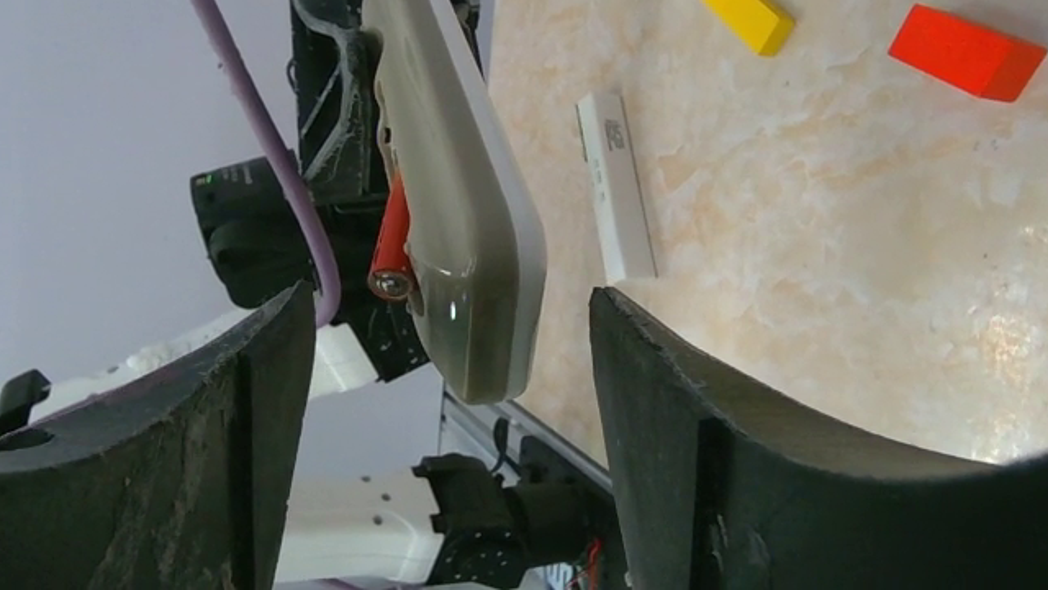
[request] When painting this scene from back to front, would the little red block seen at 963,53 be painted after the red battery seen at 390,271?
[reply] no
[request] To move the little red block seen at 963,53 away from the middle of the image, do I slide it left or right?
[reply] right
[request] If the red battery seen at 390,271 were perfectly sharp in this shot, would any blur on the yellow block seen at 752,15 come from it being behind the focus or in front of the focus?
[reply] behind the focus
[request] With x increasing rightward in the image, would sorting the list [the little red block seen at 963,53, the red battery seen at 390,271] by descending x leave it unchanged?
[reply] yes
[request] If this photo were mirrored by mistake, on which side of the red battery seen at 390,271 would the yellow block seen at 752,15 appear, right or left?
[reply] left
